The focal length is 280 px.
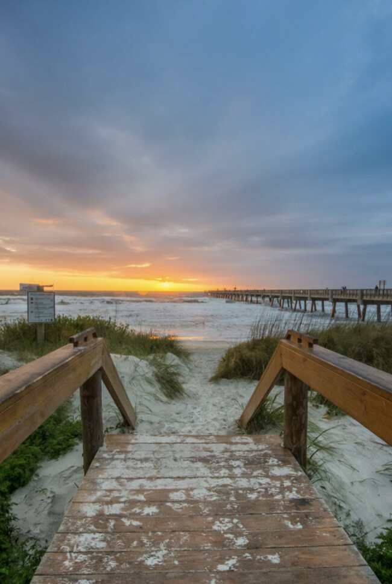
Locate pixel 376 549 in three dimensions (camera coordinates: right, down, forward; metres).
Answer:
(1.13, 1.61, 1.75)

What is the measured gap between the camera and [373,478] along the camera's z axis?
2658 millimetres

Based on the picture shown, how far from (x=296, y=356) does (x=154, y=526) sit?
148cm

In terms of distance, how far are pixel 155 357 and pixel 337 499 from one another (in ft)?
13.9

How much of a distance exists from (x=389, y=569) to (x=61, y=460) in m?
2.70

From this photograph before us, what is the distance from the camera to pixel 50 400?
4.86ft

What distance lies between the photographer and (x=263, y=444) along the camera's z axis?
2.61m

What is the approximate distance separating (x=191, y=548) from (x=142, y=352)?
5138mm

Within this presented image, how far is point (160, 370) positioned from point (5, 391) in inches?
166

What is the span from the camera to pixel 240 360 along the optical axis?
18.9 feet

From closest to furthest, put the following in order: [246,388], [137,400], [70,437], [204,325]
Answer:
1. [70,437]
2. [137,400]
3. [246,388]
4. [204,325]

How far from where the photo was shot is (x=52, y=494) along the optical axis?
2293mm

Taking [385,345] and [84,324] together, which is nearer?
[385,345]

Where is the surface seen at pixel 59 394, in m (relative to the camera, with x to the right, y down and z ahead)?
(-0.78, 0.59, 1.60)

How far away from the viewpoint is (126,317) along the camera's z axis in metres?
21.0

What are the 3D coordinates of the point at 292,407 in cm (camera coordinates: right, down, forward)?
(82, 99, 238)

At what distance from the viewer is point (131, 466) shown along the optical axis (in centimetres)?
223

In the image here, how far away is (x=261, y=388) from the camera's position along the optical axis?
9.79 feet

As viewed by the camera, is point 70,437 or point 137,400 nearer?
point 70,437

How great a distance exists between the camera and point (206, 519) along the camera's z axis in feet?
5.45

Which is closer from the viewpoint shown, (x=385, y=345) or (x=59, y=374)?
(x=59, y=374)

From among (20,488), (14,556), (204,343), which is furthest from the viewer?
(204,343)

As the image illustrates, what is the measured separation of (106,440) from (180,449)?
0.71m
